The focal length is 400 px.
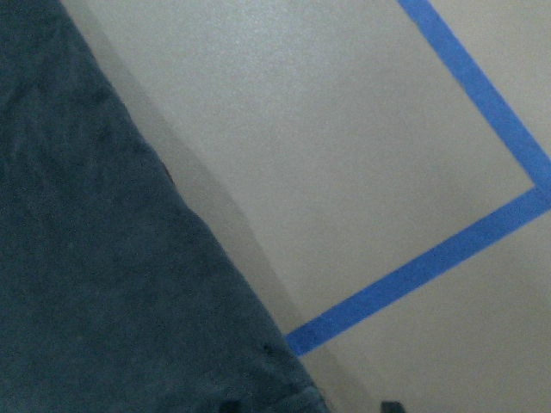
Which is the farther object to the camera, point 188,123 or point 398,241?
point 188,123

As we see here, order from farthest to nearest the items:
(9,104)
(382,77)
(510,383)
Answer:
(9,104), (382,77), (510,383)

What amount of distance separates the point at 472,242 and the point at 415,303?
3.2 cm

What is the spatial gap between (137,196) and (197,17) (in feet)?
0.288

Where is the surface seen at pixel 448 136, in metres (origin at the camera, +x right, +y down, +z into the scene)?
(0.070, -0.028, 0.161)

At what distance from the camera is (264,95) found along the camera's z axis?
176mm

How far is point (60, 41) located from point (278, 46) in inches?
4.30

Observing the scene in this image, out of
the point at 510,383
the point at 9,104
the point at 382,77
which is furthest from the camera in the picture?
the point at 9,104

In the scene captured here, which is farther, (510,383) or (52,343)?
(52,343)

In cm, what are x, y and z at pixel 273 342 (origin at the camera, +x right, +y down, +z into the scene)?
(-0.1, 5.5, 15.9)

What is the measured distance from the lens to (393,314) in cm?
15.5

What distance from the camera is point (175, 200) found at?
0.175 meters

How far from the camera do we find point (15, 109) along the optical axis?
7.68 inches

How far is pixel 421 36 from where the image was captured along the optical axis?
0.168 metres

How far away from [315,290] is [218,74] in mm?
105

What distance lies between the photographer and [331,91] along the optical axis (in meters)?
0.171

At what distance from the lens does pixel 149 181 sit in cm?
17.8

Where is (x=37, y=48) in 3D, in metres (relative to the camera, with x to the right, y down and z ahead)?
(-0.119, -0.078, 0.198)

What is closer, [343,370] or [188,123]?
[343,370]

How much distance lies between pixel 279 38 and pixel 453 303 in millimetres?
133

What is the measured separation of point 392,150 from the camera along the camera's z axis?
0.536 ft

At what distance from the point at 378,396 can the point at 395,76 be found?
129 millimetres

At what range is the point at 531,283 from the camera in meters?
0.149
